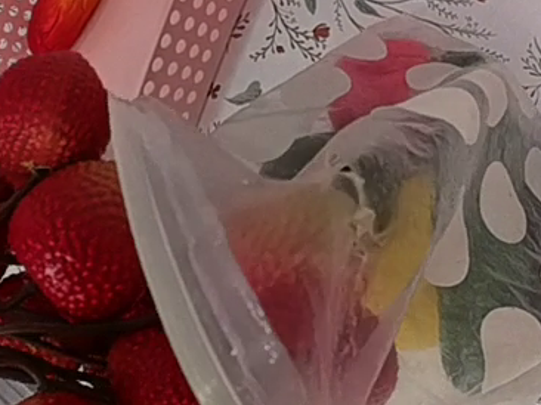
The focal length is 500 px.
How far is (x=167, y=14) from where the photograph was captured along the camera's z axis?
267 millimetres

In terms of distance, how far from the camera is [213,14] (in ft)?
1.01

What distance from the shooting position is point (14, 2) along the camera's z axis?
14.64 inches

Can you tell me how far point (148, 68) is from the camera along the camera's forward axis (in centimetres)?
27.6

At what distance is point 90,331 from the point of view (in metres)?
0.10

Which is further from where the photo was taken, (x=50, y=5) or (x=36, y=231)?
(x=50, y=5)

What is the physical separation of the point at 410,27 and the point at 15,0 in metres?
0.32

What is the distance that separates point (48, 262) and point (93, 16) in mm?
365

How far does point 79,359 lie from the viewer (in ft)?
0.34

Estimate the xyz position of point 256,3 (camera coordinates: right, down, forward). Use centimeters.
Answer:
(-1.0, -13.8, 33.3)

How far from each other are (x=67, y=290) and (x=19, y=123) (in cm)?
3.9

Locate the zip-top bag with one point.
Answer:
[510,260]

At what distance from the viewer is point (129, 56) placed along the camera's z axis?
0.38 m

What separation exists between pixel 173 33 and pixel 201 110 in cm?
7.6

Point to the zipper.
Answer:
(192, 305)

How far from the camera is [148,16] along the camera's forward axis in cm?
37.2

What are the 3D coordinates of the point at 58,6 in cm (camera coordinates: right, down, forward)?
(-17.3, -15.9, 36.6)
